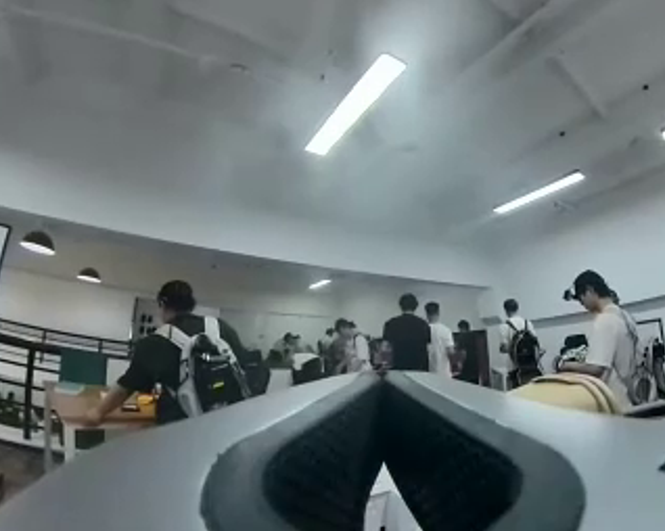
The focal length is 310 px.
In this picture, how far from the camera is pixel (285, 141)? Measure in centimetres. 384.2 centimetres.
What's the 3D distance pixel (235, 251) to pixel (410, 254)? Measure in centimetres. 257.0 centimetres.
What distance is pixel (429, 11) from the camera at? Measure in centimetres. 200.7 centimetres.
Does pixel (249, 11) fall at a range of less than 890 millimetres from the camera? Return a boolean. False
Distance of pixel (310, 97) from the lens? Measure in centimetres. 312.0 centimetres.
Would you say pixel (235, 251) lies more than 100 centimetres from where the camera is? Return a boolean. True
